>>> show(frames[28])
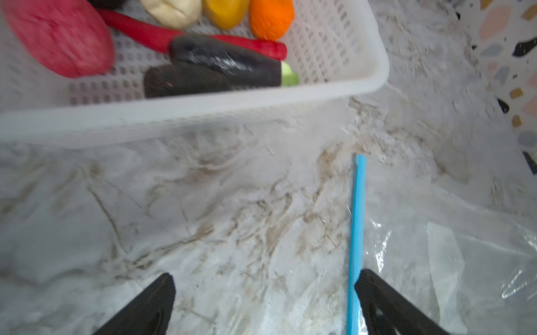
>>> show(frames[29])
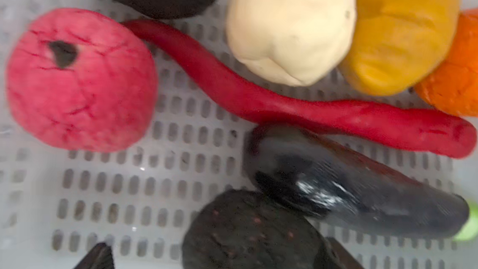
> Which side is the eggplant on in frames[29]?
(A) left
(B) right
B
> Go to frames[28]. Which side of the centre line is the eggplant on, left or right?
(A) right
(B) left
B
